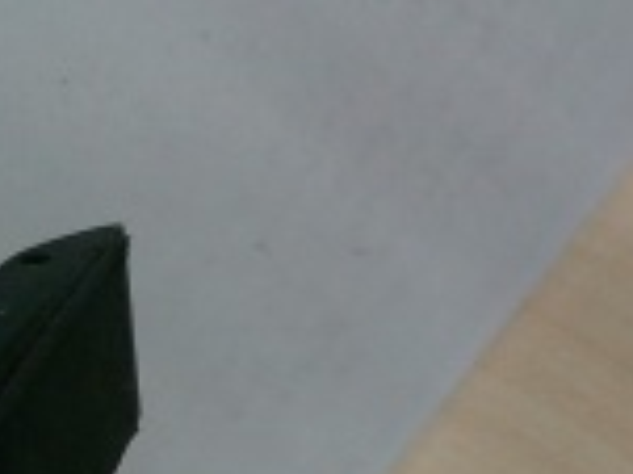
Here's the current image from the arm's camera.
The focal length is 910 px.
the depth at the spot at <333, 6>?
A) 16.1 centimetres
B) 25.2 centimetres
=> B
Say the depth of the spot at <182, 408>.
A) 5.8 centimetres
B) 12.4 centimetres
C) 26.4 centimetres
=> C
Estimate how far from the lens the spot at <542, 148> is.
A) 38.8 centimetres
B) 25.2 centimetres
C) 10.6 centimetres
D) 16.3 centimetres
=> B
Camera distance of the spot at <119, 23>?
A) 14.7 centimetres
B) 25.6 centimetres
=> B
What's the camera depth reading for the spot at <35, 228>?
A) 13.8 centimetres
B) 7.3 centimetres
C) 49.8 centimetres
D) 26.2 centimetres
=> D
